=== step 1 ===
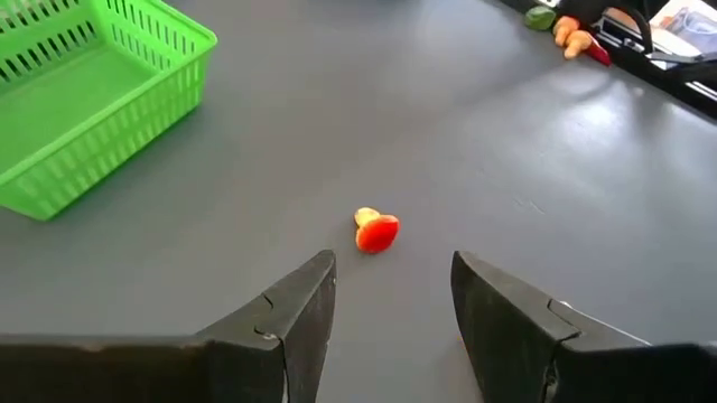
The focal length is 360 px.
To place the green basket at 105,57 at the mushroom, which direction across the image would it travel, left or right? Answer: right
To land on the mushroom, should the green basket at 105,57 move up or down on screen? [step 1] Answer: down
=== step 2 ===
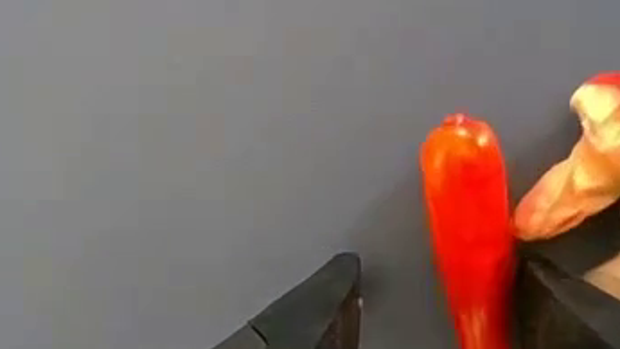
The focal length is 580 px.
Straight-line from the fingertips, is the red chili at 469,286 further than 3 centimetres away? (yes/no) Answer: no
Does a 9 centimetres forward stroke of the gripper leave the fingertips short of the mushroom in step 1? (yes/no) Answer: yes
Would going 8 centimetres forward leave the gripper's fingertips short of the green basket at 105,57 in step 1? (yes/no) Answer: yes
